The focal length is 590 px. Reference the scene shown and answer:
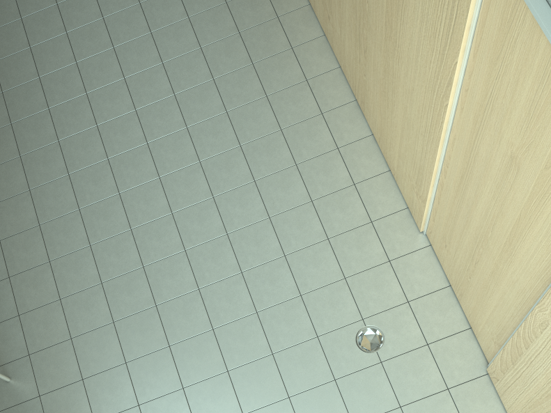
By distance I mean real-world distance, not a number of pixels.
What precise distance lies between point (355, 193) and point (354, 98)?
79cm

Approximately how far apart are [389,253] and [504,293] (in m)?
1.11

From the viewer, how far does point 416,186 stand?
158 inches

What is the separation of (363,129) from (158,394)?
2.42m

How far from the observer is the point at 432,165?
11.8ft

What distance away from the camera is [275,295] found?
4091 millimetres

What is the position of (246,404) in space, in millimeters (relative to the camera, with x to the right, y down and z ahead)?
(-190, 1249, 3709)

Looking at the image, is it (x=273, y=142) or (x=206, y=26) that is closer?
(x=273, y=142)

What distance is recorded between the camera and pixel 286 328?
13.0ft

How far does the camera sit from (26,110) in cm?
519

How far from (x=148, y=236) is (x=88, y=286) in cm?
56

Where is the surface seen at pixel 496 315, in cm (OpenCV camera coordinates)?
(125, 59, 332)

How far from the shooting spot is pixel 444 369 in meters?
3.67

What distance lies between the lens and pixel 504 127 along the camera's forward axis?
2.72m

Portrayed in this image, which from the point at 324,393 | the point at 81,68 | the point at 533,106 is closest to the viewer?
the point at 533,106

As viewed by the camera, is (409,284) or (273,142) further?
(273,142)

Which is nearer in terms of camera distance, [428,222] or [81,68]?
[428,222]

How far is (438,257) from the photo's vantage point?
405 cm

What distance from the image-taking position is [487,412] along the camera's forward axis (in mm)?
3496

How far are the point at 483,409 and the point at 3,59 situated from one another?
15.3 ft

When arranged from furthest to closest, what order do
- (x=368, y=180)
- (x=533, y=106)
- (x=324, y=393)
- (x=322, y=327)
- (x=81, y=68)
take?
(x=81, y=68) > (x=368, y=180) > (x=322, y=327) > (x=324, y=393) > (x=533, y=106)

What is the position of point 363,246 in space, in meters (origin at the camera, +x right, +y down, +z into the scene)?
(0.60, 0.27, 4.20)

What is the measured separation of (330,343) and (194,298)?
1.01 meters
